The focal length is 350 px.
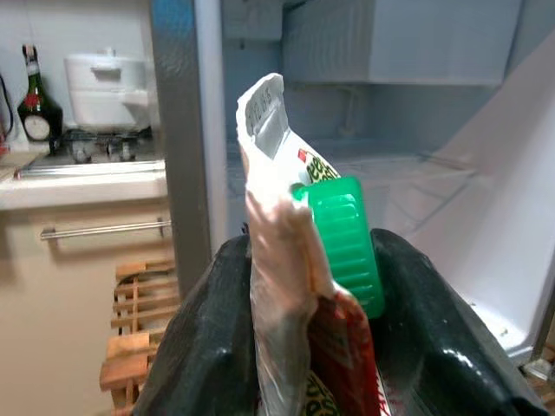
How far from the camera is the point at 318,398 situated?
0.217 feet

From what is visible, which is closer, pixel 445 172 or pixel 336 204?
pixel 336 204

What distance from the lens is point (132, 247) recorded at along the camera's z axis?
2.141 ft

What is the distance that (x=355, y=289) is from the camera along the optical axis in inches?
2.60

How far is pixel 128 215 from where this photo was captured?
633 mm

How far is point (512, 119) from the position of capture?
0.386m

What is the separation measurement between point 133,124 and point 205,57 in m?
0.798

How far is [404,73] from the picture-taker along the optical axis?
343mm

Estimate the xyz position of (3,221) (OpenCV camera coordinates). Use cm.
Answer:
(-45.4, 2.1, 57.5)

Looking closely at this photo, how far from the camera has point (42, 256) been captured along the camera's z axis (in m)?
0.612

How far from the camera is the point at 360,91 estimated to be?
0.584 metres

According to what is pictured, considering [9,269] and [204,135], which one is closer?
[204,135]

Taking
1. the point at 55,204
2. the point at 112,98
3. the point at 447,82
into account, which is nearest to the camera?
the point at 447,82

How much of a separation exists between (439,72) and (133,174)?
0.516 meters

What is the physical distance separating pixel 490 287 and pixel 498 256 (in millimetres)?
43

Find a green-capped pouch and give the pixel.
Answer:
(299, 260)

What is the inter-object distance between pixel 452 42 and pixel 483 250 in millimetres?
250

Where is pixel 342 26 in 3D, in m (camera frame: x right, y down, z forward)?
(0.063, -0.188, 0.363)
